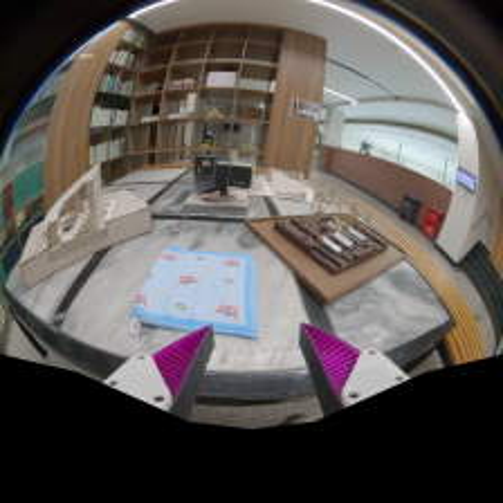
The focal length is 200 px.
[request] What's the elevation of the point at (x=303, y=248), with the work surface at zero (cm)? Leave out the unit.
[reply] 1.8
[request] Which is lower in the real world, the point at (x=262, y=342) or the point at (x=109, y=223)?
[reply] point at (x=262, y=342)
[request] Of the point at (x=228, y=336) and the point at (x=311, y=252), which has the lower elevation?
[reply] point at (x=228, y=336)
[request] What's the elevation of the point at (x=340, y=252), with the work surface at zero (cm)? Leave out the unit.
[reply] 3.6
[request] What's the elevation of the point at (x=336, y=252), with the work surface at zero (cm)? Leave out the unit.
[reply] 4.0
